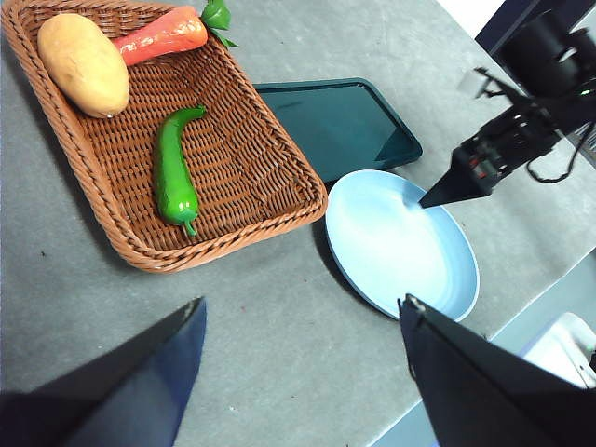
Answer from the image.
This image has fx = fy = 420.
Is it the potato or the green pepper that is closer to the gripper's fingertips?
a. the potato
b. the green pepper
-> b
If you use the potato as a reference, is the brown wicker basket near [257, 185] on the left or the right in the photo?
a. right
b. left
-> a
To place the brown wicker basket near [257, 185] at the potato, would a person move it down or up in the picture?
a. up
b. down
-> a
